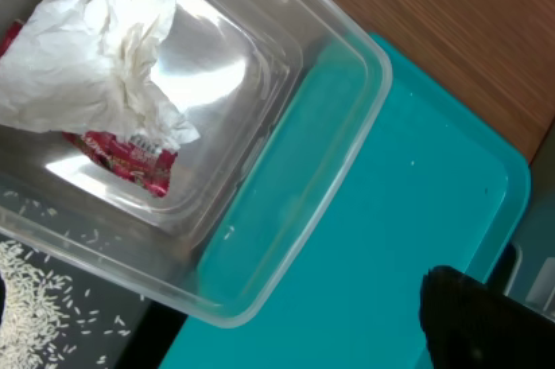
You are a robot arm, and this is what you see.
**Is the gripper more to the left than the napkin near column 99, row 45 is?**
no

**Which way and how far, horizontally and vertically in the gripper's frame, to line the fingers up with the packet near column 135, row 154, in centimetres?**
left by 5.1 centimetres, down by 6.5 centimetres

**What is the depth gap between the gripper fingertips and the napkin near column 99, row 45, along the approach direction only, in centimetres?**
18.4 centimetres

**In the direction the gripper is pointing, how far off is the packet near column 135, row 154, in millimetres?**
171 millimetres

